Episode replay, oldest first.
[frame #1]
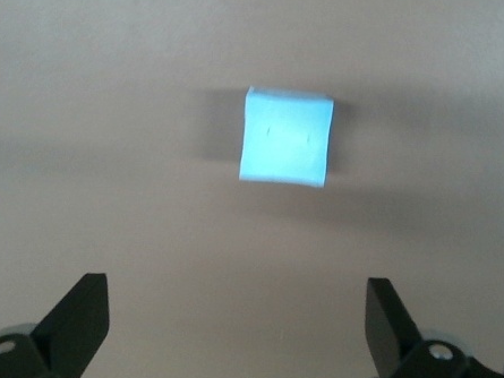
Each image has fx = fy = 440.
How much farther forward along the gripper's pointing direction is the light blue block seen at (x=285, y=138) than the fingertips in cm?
14.8 cm

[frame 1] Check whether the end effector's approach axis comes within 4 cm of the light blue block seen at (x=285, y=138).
nope

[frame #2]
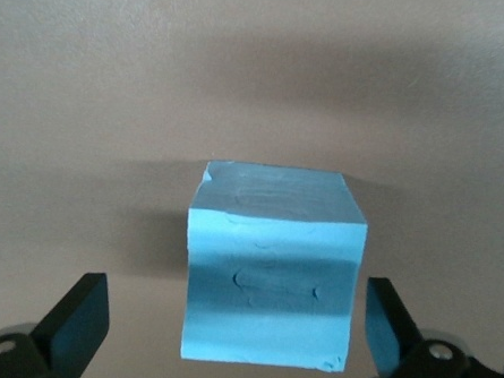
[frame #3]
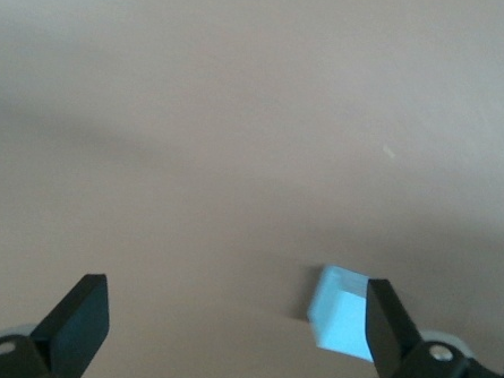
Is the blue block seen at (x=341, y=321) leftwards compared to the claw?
nope

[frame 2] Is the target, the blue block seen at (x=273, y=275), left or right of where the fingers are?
right

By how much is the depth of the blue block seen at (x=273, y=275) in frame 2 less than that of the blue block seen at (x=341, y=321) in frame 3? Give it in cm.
25.9 cm

